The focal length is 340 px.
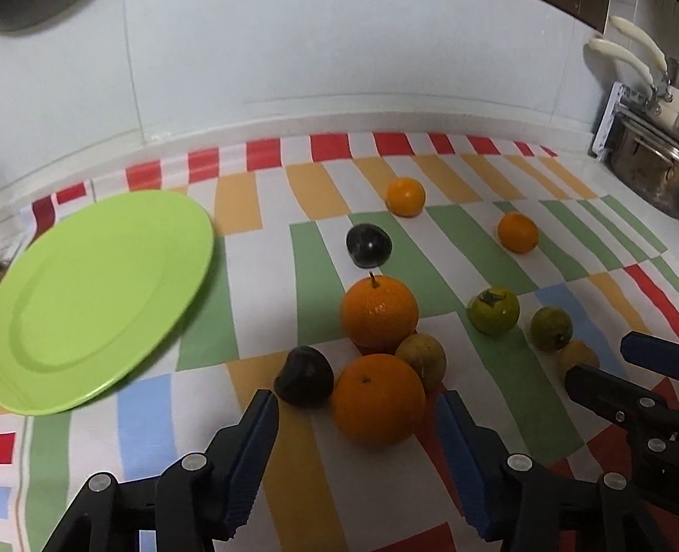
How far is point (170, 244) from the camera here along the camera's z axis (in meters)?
0.229

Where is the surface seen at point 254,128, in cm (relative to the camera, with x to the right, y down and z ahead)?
(-9.1, -16.0, 33.6)

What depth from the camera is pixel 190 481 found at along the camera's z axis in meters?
0.063

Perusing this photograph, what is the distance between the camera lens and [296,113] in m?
0.348

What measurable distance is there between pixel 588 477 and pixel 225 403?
19.4 cm

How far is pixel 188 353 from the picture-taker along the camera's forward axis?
0.570 ft

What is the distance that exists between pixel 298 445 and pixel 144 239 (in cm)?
20.0

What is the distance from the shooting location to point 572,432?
0.138 m

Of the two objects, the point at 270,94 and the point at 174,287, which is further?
the point at 270,94

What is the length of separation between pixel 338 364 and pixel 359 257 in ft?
0.246

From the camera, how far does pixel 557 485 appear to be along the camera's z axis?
2.21 inches

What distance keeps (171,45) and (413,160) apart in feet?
0.952

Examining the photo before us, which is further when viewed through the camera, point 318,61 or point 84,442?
point 318,61

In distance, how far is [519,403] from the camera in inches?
6.05

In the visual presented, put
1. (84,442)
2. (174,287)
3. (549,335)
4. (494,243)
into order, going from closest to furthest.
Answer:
(84,442) < (549,335) < (174,287) < (494,243)

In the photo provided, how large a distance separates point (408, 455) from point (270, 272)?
0.142 m

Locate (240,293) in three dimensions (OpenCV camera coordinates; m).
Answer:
(-0.062, 0.010, 0.208)

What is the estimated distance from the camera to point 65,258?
225 mm

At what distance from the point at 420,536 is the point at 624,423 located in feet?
0.314

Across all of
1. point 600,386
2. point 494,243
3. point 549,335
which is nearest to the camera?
point 600,386

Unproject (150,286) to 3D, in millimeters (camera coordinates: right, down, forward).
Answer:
(-126, 4, 204)

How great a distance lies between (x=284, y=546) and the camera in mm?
105

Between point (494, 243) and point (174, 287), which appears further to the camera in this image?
point (494, 243)
